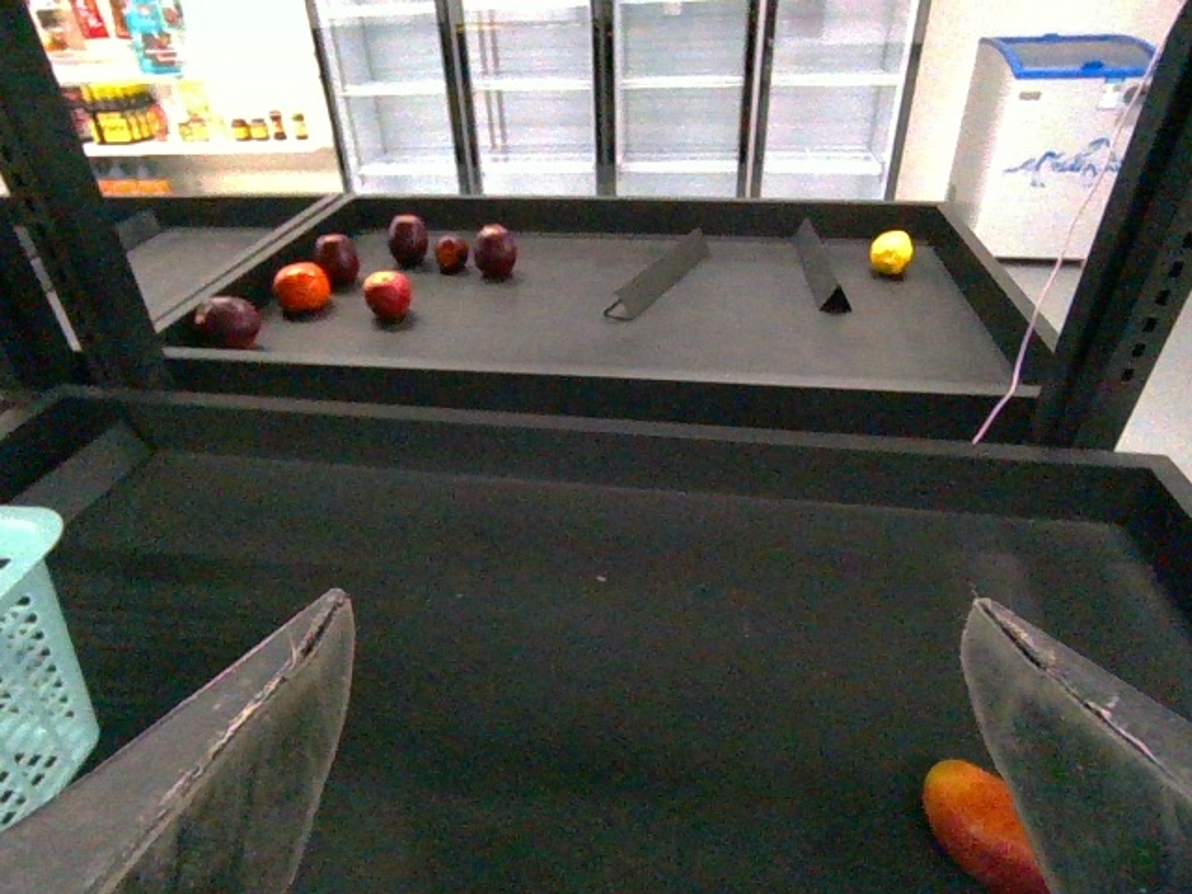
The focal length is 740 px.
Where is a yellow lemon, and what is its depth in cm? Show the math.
Location: (893, 252)
Edge pixels: (892, 230), (892, 278)
Apparent size = 278 − 230 = 48 px
True size ≈ 8.8 cm
Distance = focal length × true size ÷ apparent size = 740 × 8.8 ÷ 48 = 135.7 cm
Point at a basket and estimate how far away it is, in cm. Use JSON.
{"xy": [28, 652], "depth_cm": 46.7}
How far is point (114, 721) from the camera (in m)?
0.562
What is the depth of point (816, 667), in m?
0.614
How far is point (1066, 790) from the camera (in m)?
0.079
